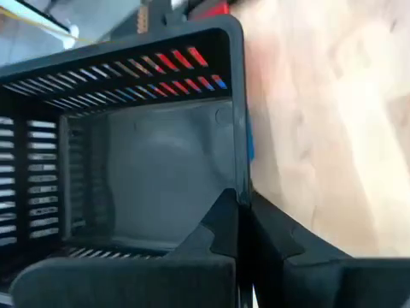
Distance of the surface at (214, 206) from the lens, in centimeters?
The camera sees the surface at (214, 206) at a depth of 9 centimeters.
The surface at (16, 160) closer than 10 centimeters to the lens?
No.
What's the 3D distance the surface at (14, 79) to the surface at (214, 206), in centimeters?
Taking depth into account, the surface at (14, 79) and the surface at (214, 206) are 15 centimeters apart.
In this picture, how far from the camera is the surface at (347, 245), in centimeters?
The distance from the camera to the surface at (347, 245) is 29 centimeters.
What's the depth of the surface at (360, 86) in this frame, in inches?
The camera sees the surface at (360, 86) at a depth of 13 inches.
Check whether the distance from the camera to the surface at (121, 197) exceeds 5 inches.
Yes.
